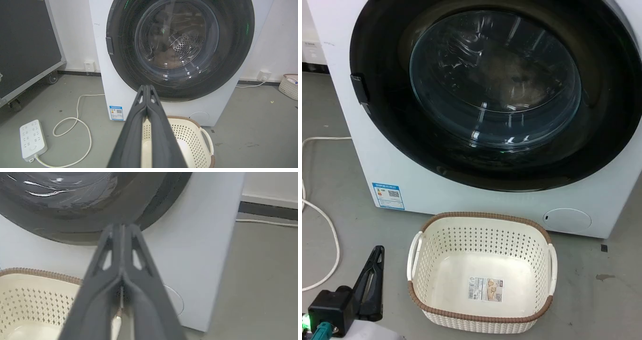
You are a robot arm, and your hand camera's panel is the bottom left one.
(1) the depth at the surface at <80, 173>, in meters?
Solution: 0.489 meters.
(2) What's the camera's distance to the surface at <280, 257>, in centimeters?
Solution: 86.6 centimeters.
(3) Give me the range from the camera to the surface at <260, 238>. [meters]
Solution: 0.927 meters.
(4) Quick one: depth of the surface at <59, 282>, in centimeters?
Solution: 57.0 centimeters.
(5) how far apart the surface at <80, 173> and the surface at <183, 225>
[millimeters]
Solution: 204 millimeters.
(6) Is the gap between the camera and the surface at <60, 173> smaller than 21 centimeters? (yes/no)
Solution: No.
